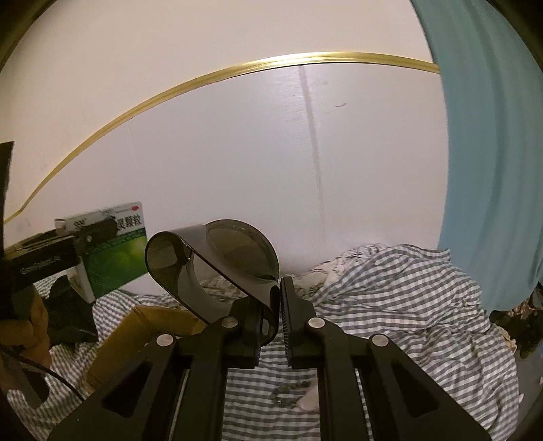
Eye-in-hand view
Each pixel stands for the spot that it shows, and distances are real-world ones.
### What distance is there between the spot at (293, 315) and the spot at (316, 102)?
Measured point to point, the spot at (293, 315) and the spot at (316, 102) are 39.1 centimetres apart.

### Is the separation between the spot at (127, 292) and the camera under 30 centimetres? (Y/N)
N

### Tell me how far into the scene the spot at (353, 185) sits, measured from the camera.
The camera sees the spot at (353, 185) at a depth of 41.8 centimetres.

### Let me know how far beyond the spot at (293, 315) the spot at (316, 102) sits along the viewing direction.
The front-to-back separation from the spot at (293, 315) back to the spot at (316, 102) is 26.3 centimetres.

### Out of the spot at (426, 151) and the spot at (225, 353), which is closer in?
Measured from the camera, the closer of the spot at (426, 151) and the spot at (225, 353) is the spot at (225, 353).

